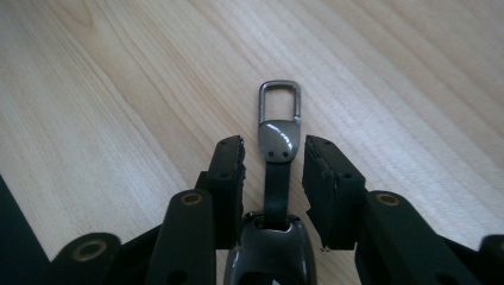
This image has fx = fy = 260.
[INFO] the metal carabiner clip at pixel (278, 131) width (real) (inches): 0.8
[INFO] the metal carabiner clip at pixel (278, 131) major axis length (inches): 1.7
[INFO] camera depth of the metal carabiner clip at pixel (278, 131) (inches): 4.9
